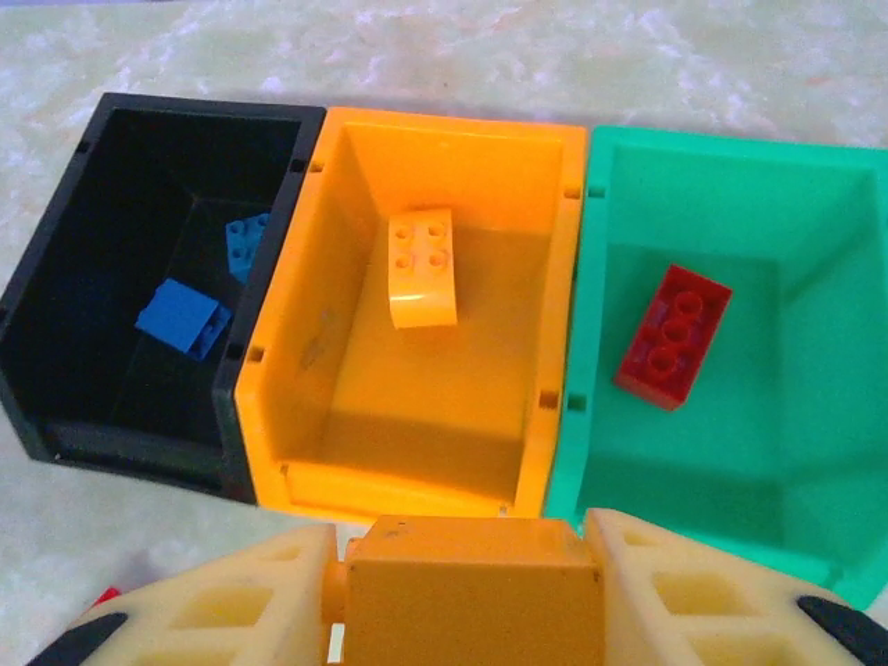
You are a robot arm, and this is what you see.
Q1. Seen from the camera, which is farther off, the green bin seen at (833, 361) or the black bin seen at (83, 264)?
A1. the black bin

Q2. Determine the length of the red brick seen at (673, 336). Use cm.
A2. ~6.5 cm

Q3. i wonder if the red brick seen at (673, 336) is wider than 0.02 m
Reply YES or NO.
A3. YES

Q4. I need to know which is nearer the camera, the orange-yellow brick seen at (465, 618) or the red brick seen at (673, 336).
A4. the orange-yellow brick

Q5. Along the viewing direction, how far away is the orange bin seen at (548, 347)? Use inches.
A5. ~7.9 in

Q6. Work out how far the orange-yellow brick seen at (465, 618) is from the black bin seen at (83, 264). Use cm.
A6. ~27.3 cm

